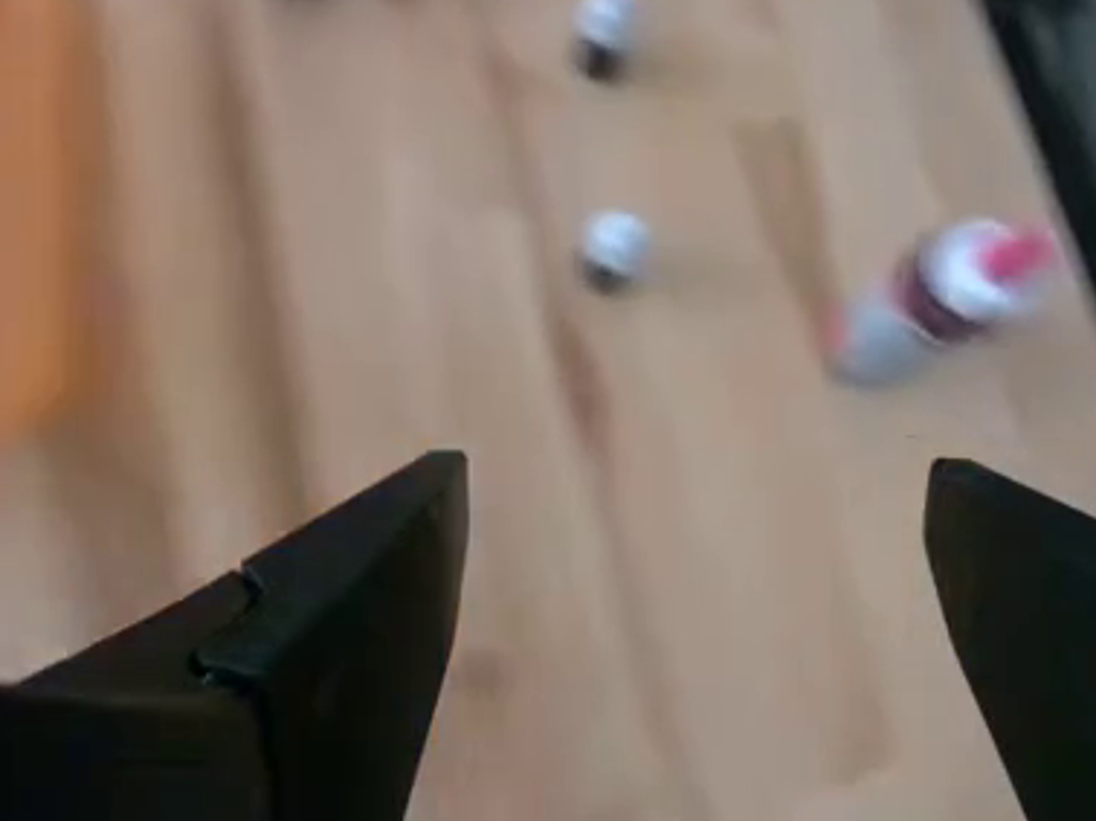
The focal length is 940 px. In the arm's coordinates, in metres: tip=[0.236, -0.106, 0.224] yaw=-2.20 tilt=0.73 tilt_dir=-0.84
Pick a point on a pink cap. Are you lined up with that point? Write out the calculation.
Pink cap: pixel (1019, 256)
Going straight down, the gripper lands at: (539, 629)
Gap right in the image ≈ 0.122 m
Gap up in the image ≈ 0.095 m
Image right, in the arm's axes = (cos(yaw), sin(yaw)) = (cos(-2.20), sin(-2.20)) = (-0.589, -0.808)
Image up, in the arm's axes = (-sin(yaw), cos(yaw)) = (0.808, -0.589)
Move = gap right · image right + gap up · image up = 0.122 · (-0.589, -0.808) + 0.095 · (0.808, -0.589) = (0.005, -0.155) m
Goal = tip + move = (0.236, -0.106) + (0.005, -0.155) = (0.241, -0.261) m
Distance to move = √(0.005² + (-0.155)²) = 0.155 m
Lined up (within 0.02 m)? 0.155 ≥ 0.02, so no
